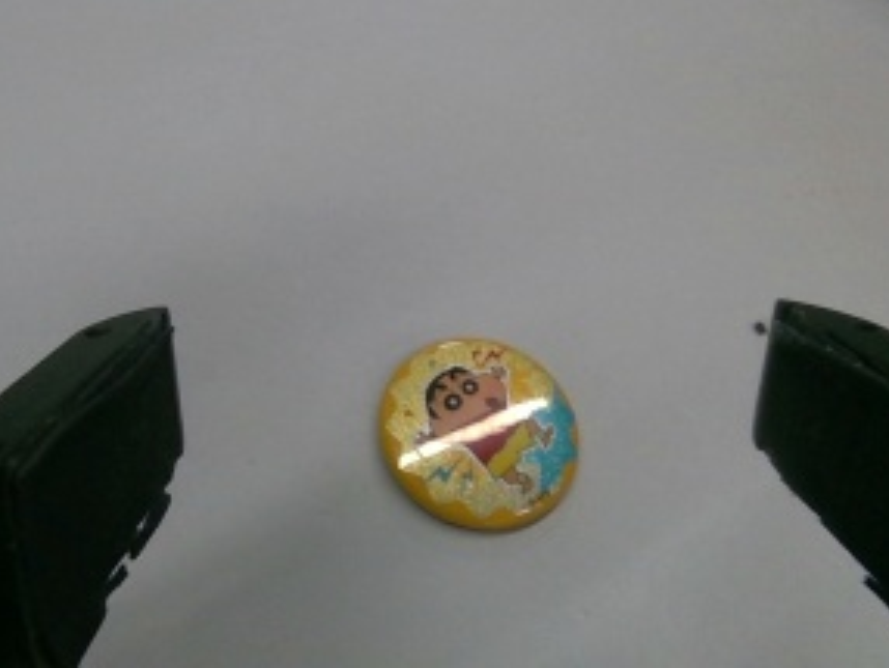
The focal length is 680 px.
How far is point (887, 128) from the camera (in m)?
0.24
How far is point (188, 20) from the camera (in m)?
0.24
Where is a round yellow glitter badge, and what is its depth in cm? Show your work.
Pixel: (477, 424)
Edge pixels: (380, 434), (576, 434)
Size in the image = 576 - 380 = 196 px
Real size: about 4.3 cm
Distance = focal length * real size / size in the image = 680 * 4.3 / 196 = 14.9 cm
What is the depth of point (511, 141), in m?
0.22
